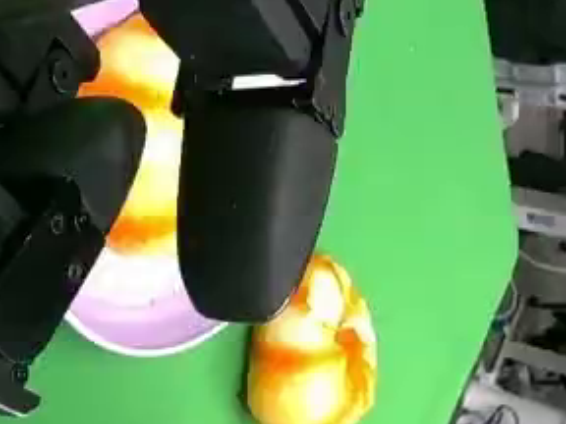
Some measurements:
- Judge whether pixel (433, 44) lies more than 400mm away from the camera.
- yes
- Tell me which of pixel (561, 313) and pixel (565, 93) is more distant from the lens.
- pixel (561, 313)
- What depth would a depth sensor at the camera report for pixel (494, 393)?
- 3256mm
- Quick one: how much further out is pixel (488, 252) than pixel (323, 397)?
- 340mm
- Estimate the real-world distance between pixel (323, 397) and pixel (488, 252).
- 388mm
